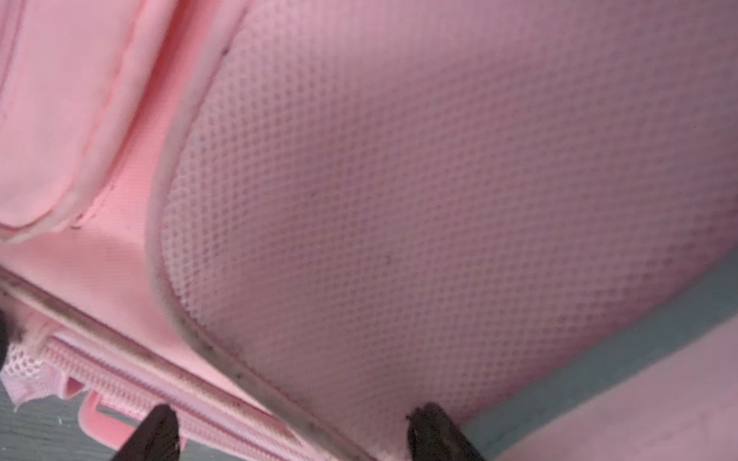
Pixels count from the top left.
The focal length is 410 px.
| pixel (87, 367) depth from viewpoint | 113 millimeters |
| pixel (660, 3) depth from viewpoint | 75 millimeters |
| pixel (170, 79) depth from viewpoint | 78 millimeters |
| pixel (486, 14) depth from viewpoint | 74 millimeters |
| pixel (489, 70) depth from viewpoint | 78 millimeters |
